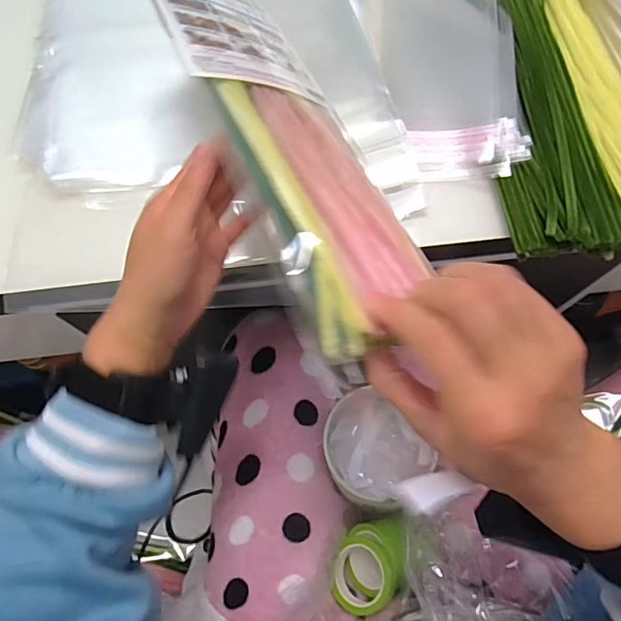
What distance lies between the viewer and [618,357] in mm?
798

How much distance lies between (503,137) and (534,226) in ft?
0.294

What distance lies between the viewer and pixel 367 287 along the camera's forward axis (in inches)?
8.81

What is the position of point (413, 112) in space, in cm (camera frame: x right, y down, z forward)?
(9.6, -18.5, 45.1)

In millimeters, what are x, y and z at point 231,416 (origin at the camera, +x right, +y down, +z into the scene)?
(-77, 104, 480)

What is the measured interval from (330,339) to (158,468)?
6.79 inches

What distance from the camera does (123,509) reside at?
0.918 feet

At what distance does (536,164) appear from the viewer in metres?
0.419

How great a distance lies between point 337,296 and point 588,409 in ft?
2.320

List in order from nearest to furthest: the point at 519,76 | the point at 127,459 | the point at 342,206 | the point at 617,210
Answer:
the point at 342,206, the point at 127,459, the point at 617,210, the point at 519,76

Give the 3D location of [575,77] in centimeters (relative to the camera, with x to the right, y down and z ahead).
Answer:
(24.8, -21.8, 45.0)

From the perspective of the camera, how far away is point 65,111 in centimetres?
46.0

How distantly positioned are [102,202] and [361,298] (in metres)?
0.320

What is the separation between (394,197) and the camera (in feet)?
1.374

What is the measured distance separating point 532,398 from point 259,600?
33.7 centimetres

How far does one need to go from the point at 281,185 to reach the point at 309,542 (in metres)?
0.324

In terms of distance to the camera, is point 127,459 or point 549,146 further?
point 549,146

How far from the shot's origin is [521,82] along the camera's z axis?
446 millimetres

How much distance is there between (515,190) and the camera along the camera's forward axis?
1.365 ft

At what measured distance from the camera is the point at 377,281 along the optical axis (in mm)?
228

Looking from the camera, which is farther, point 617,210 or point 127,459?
point 617,210

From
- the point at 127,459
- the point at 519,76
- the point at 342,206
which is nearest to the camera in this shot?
the point at 342,206

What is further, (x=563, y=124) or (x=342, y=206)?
(x=563, y=124)
